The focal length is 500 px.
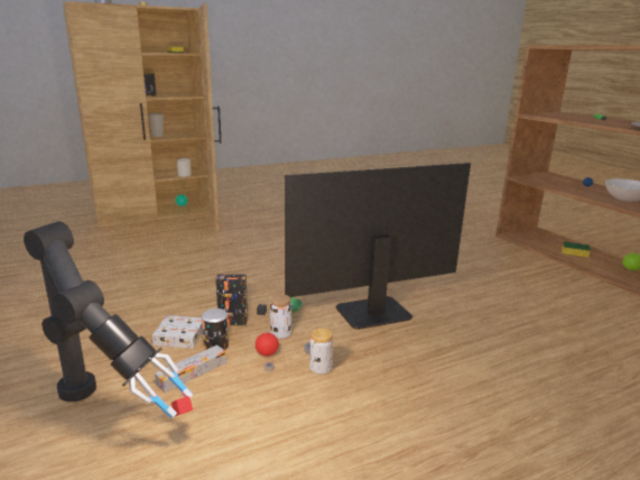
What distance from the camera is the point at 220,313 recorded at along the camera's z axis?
1.43 meters

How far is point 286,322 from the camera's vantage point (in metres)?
1.50

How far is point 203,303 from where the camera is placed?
1717mm

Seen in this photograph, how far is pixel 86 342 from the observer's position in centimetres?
146.8

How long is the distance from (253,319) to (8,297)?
879 mm

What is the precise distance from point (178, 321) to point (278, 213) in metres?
1.24

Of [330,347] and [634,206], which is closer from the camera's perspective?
[330,347]

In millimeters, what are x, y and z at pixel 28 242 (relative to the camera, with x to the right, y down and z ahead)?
(-641, 6, 1085)

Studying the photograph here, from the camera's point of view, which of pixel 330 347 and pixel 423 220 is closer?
pixel 330 347

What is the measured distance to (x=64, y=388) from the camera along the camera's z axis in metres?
1.21

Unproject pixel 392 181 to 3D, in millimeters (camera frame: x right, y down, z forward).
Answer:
(221, -178, 1533)

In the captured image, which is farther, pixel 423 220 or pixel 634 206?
pixel 634 206

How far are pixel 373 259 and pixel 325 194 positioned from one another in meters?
0.27

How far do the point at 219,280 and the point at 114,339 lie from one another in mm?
519

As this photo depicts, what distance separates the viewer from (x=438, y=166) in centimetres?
157.5

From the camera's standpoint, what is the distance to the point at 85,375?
1242 mm

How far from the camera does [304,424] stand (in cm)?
117.0
